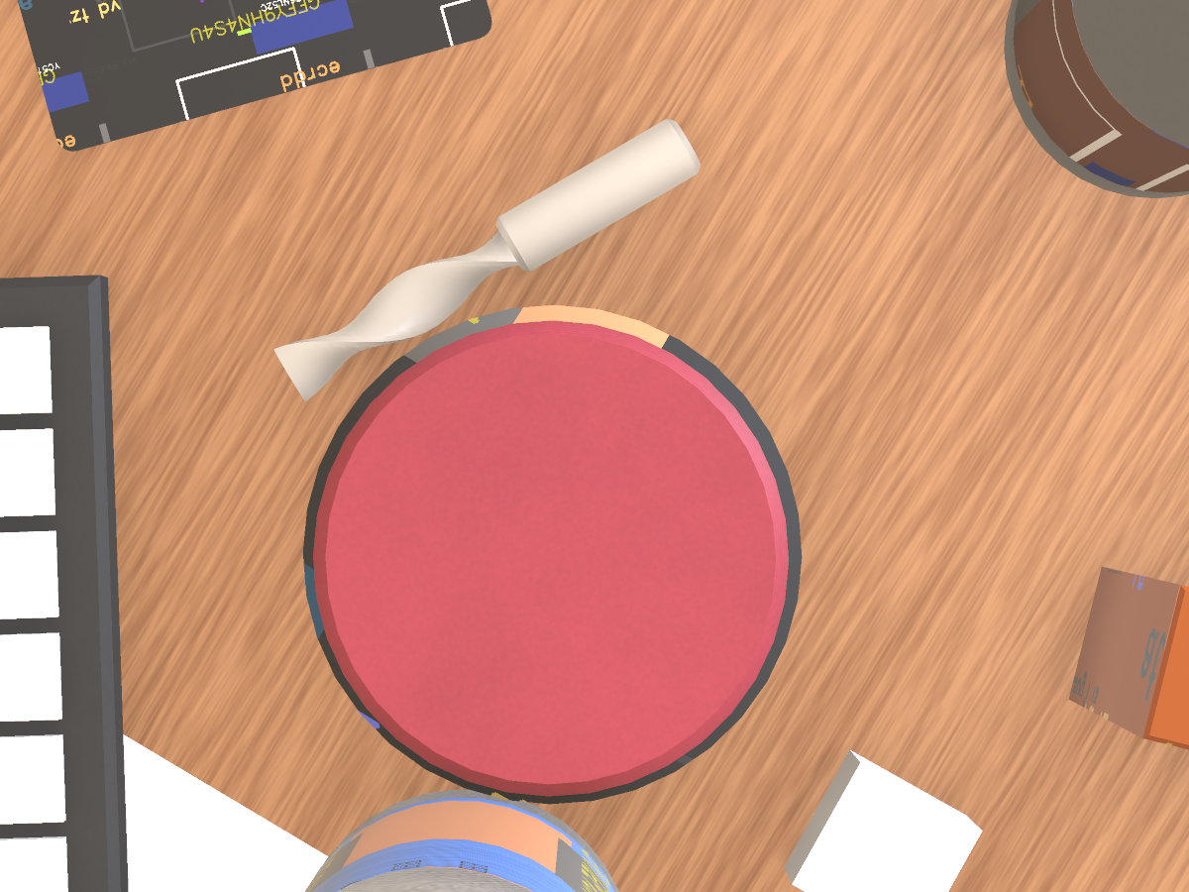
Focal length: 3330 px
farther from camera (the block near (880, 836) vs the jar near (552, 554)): The block
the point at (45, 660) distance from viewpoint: 61.8 centimetres
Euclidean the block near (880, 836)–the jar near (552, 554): 14.0 centimetres
